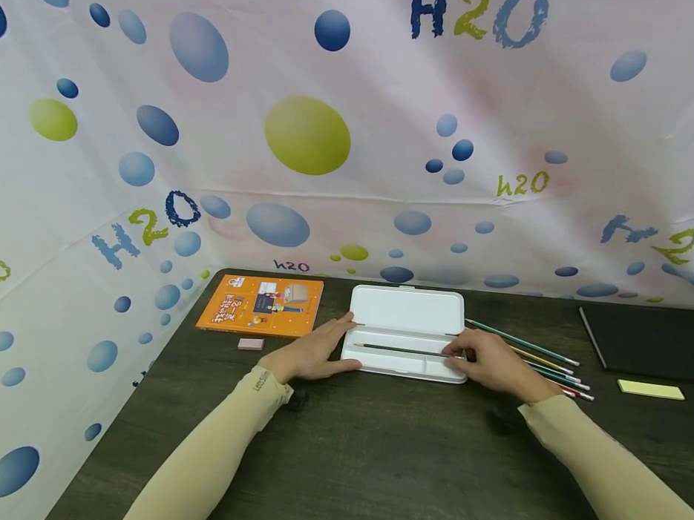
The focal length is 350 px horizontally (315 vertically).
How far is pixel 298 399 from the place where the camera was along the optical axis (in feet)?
1.74

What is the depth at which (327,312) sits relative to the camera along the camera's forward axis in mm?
698

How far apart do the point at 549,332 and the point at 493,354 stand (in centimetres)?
20.5

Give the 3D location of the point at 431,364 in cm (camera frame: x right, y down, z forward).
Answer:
(13.6, 18.8, 57.8)

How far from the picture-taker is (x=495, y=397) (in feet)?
1.80

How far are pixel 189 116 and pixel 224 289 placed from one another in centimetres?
38.2

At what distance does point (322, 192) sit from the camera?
55.2cm

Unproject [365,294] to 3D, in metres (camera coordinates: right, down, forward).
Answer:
(0.034, 0.072, 0.668)

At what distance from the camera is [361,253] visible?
2.231 ft

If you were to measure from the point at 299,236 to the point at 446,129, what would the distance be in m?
0.33

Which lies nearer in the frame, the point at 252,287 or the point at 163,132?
the point at 163,132

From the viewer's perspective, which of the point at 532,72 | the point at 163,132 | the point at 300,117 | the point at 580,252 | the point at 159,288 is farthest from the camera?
the point at 159,288

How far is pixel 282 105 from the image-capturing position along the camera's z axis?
445 mm

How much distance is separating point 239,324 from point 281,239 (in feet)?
0.65

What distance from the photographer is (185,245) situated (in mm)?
687

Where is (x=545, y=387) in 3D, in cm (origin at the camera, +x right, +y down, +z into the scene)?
(25.1, 17.9, 46.4)

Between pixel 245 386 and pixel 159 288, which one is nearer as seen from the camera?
pixel 245 386

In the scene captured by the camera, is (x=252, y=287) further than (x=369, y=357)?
Yes

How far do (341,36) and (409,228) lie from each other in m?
0.32

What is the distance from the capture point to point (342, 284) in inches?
30.22

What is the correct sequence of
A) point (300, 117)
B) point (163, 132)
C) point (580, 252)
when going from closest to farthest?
point (300, 117)
point (163, 132)
point (580, 252)

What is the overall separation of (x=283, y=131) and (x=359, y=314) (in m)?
0.37

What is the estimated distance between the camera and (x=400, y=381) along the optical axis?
579mm
